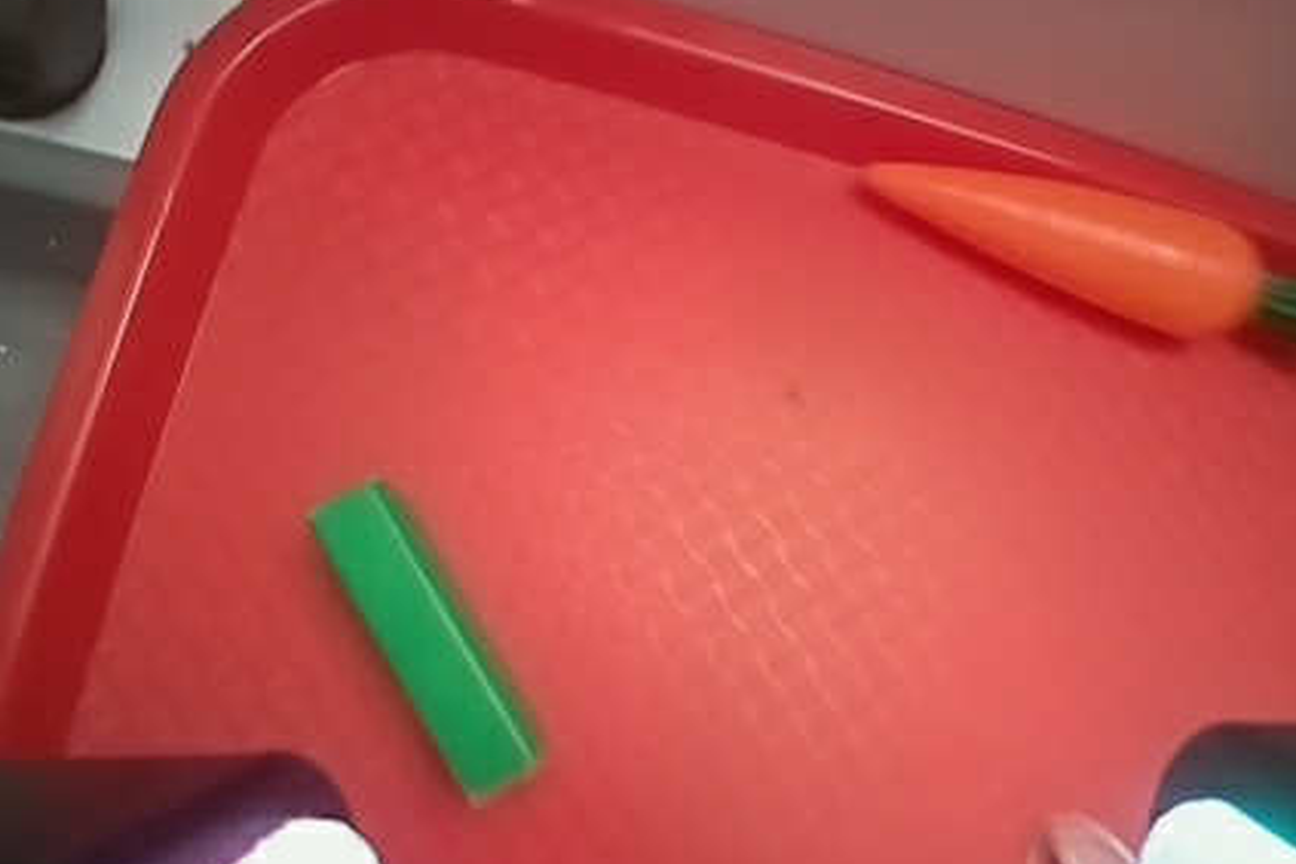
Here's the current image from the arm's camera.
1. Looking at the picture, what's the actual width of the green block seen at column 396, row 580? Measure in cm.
1.7
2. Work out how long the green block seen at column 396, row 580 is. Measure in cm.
6.2
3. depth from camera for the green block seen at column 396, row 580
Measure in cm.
19.1
